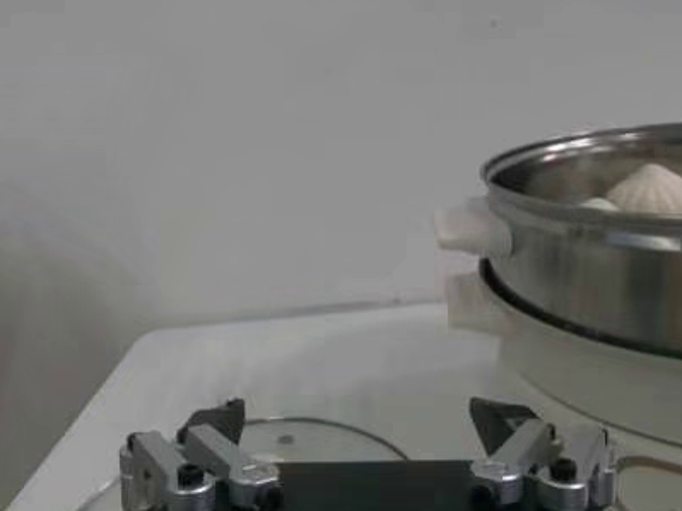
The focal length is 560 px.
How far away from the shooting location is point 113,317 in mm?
751

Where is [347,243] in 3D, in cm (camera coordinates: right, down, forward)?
(0.8, -1.5, 71.0)

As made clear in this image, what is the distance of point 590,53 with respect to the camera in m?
0.629

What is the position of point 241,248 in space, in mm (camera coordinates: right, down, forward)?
(-127, -8, 715)

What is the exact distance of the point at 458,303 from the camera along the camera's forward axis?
402 millimetres

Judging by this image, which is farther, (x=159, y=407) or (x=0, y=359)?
(x=0, y=359)

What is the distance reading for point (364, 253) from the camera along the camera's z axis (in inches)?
28.10

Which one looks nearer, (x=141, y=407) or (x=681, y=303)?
(x=681, y=303)

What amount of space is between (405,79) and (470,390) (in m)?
0.349

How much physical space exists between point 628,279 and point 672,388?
0.060m

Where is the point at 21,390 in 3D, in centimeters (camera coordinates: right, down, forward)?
(-46.3, 19.5, 79.2)

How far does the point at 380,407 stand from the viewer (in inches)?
20.56

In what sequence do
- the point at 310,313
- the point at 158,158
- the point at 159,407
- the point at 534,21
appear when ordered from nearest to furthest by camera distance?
1. the point at 159,407
2. the point at 534,21
3. the point at 158,158
4. the point at 310,313

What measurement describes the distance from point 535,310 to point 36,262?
65.0 centimetres

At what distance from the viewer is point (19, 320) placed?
2.477 feet

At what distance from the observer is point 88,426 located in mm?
543

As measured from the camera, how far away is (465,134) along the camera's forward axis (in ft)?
2.174

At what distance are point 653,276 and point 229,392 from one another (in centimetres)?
42.5

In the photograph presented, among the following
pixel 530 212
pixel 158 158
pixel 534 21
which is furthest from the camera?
pixel 158 158

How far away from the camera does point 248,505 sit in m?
0.155

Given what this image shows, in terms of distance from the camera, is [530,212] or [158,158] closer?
[530,212]

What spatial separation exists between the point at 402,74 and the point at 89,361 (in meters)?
0.565

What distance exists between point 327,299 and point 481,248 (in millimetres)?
399
